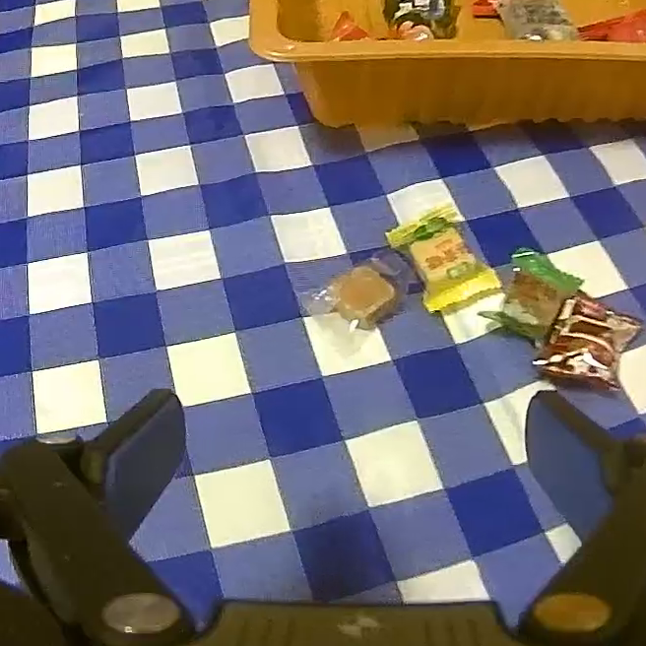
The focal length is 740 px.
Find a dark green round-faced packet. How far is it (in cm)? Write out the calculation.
Pixel: (419, 2)
Opposite edges: (383, 5), (455, 5)
Apparent size = 455 - 383 = 72 px
True size ~ 4.1 cm
Depth = focal length * true size / apparent size = 740 * 4.1 / 72 = 42.1 cm
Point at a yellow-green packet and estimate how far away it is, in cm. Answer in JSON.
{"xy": [442, 258], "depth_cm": 30.0}
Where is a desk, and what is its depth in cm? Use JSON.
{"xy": [2, 191], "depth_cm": 32.5}
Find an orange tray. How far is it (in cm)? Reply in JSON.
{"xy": [514, 93], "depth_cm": 34.6}
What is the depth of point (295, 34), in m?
0.356
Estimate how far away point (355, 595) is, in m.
0.216
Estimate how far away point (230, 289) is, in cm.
29.7
